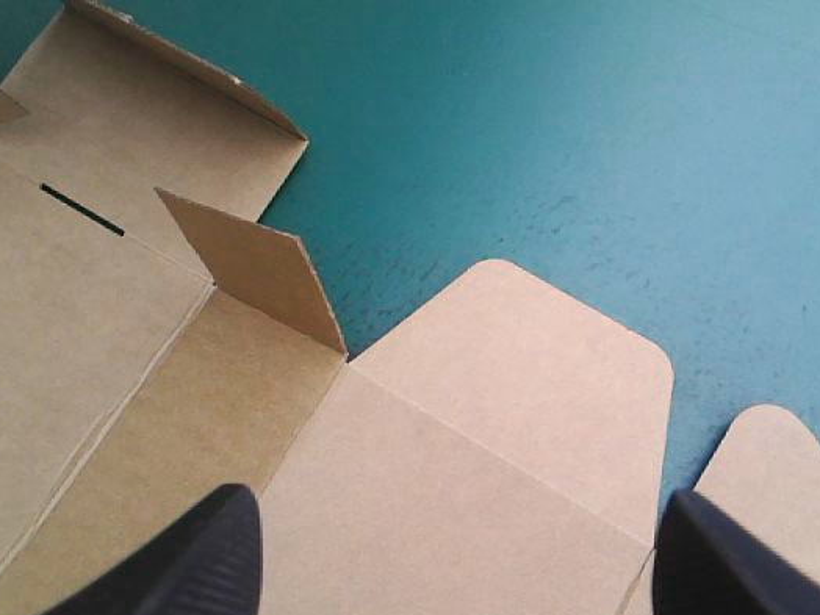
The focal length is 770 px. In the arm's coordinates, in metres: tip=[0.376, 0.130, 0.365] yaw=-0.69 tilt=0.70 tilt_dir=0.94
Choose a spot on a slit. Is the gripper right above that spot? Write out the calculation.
Slit: pixel (86, 212)
Spot straight below the gripper: (473, 592)
Error right in the picture ~ -0.233 m
Error up in the picture ~ 0.212 m
Picture right, in the arm's axes = (cos(yaw), sin(yaw)) = (cos(-0.69), sin(-0.69)) = (0.771, -0.637)
Picture up, in the arm's axes = (-sin(yaw), cos(yaw)) = (0.637, 0.771)
Move = error right * picture right + error up * picture up = -0.233 * (0.771, -0.637) + 0.212 * (0.637, 0.771) = (-0.045, 0.312) m
Goal = tip + move = (0.376, 0.130) + (-0.045, 0.312) = (0.331, 0.442) m
Distance to move = sqrt((-0.045)**2 + 0.312**2) = 0.315 m
Lined up (within 0.02 m)? 0.315 >= 0.02, so no
